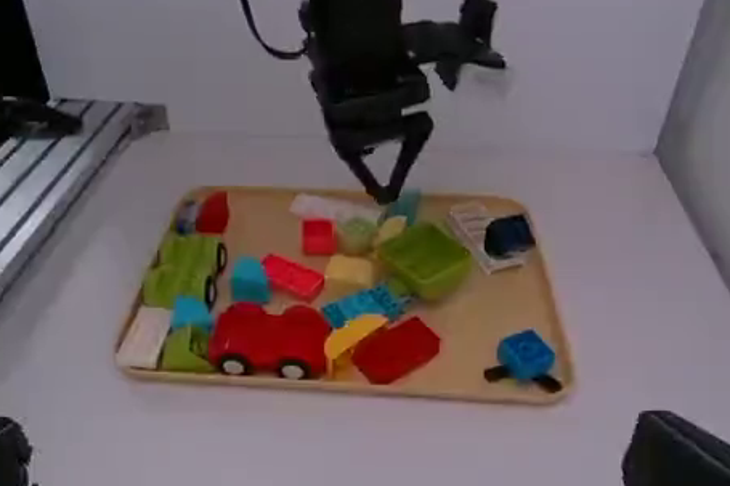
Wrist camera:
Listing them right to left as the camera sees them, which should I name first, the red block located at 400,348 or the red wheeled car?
the red block

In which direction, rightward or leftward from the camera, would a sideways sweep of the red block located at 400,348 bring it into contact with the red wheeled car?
leftward

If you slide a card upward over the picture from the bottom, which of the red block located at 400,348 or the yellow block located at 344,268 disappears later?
the yellow block

